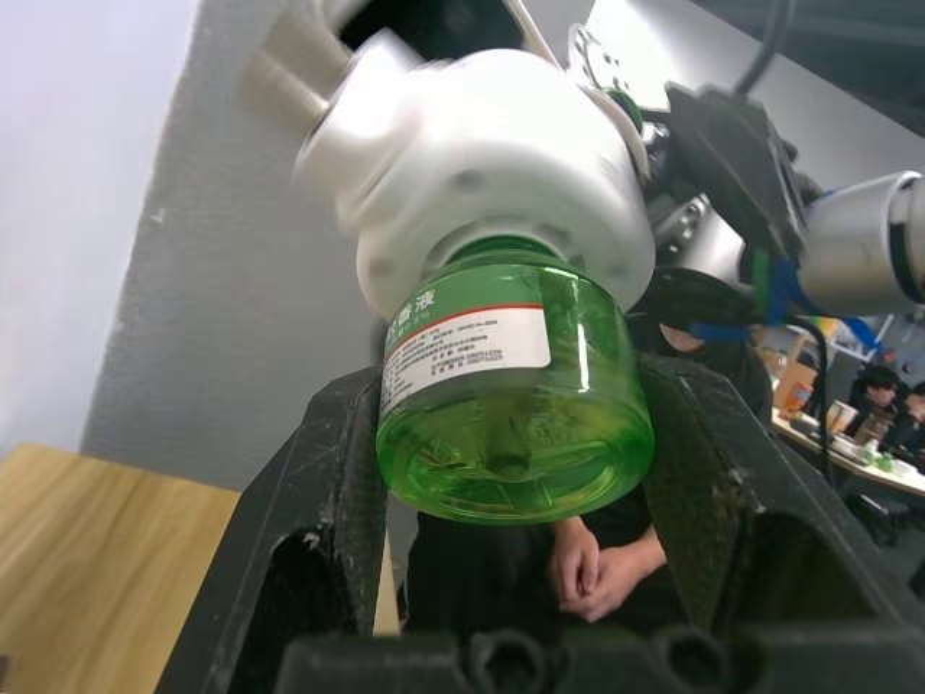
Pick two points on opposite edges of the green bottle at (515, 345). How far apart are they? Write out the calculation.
True size ≈ 4.7 cm
Opposite edges: (515, 249), (515, 524)
Size in the image = 524 - 249 = 275 px
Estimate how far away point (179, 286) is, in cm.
62.3
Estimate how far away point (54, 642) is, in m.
0.289
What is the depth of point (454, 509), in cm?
9.0
